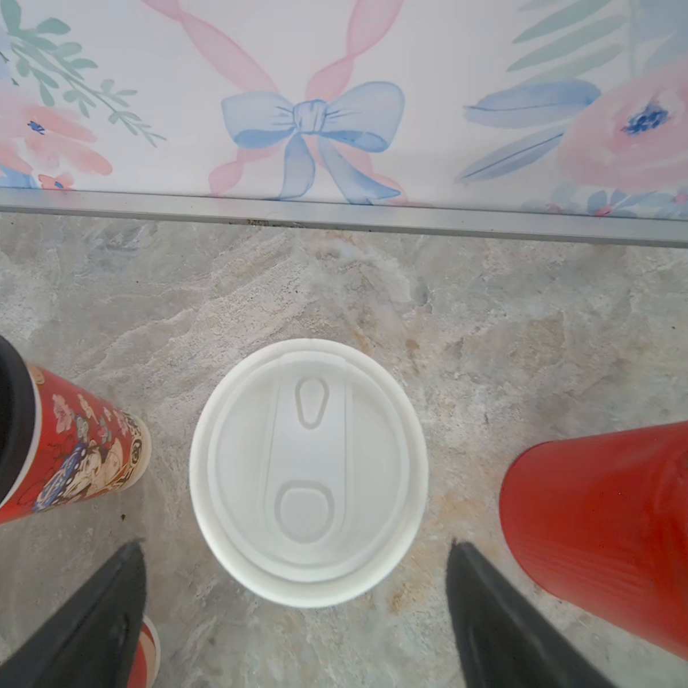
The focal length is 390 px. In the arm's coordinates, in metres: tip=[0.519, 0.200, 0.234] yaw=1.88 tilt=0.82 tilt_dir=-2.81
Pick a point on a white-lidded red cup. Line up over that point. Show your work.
White-lidded red cup: pixel (308, 471)
Where the gripper would land: (309, 546)
Offset right in the image ~ 0.000 m
Offset up in the image ~ 0.022 m
Image right, in the arm's axes = (cos(yaw), sin(yaw)) = (cos(1.88), sin(1.88)) = (-0.304, 0.953)
Image up, in the arm's axes = (-sin(yaw), cos(yaw)) = (-0.953, -0.304)
Move = offset right * image right + offset up * image up = 0.000 * (-0.304, 0.953) + 0.022 * (-0.953, -0.304) = (-0.021, -0.007) m
New position = tip + move = (0.519, 0.200) + (-0.021, -0.007) = (0.498, 0.193) m
Distance to move = sqrt((-0.021)**2 + (-0.007)**2) = 0.022 m
Already lined up (within 0.02 m)? 0.022 >= 0.02, so no
